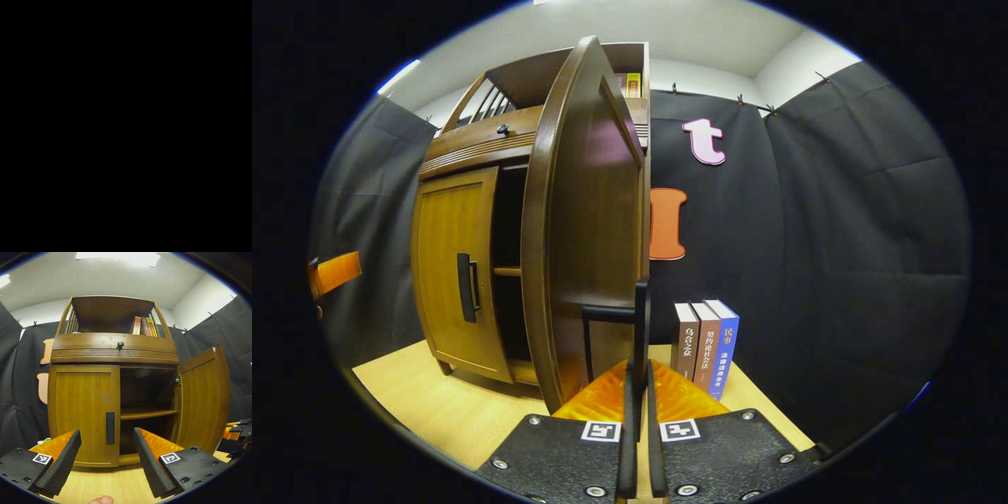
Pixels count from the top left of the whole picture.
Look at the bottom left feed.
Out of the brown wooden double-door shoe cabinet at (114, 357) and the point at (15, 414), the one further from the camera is the point at (15, 414).
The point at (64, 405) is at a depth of fourteen inches.
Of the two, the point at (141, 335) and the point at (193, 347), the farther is the point at (193, 347).
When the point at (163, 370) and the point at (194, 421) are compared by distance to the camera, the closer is the point at (194, 421).
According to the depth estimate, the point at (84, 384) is fifteen inches from the camera.
